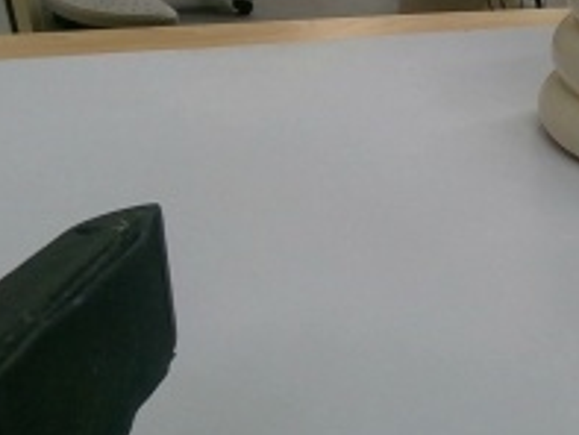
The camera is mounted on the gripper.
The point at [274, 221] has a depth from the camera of 269 mm.
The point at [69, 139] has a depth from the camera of 318 mm.
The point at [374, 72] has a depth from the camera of 397 mm.
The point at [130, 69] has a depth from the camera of 385 mm.
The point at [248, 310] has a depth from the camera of 228 mm.
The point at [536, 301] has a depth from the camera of 231 mm.
